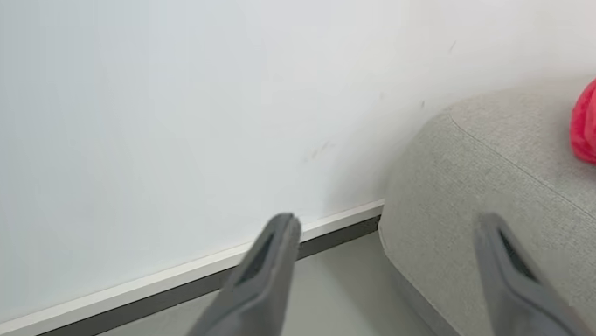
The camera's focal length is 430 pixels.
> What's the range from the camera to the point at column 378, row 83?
0.592 m.
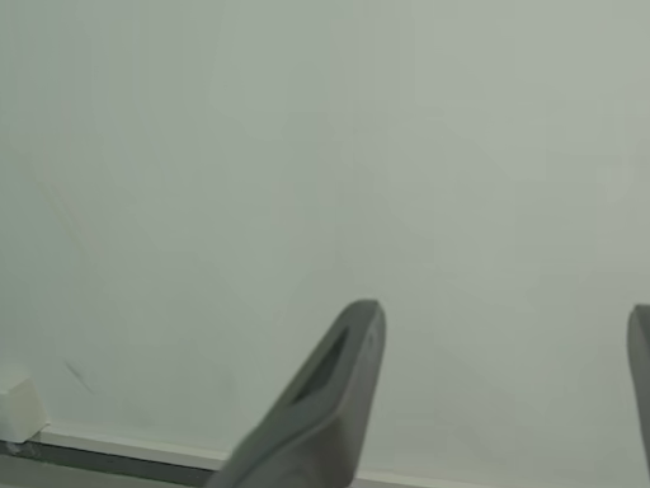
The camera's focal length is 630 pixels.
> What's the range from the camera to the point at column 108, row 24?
0.708 m.
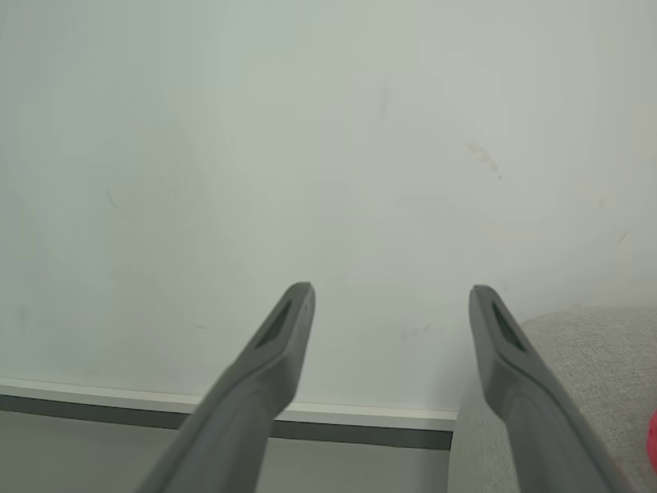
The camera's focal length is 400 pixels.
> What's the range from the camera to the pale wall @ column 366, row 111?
0.376 m.
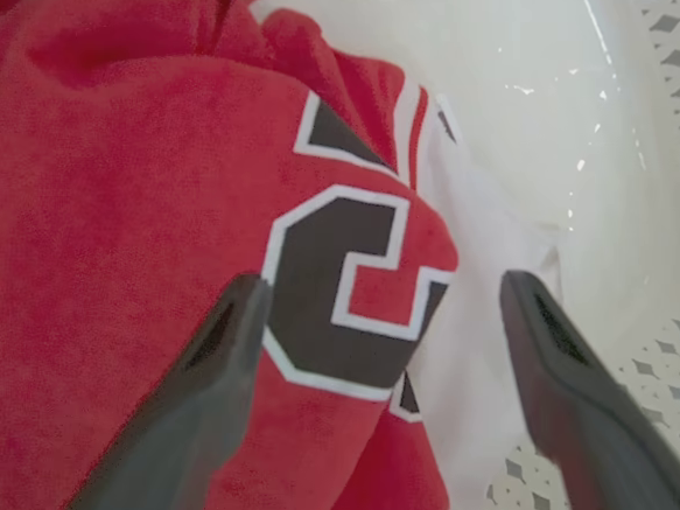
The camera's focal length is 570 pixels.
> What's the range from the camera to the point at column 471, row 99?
0.188 m.
